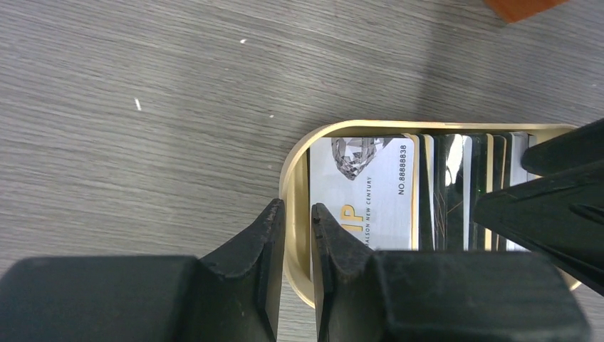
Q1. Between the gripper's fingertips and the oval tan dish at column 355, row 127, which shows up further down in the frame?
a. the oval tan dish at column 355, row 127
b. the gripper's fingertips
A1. b

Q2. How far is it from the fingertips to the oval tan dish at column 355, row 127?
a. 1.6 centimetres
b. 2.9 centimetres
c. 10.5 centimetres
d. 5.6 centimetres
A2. d

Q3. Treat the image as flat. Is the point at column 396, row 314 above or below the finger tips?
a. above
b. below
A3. b

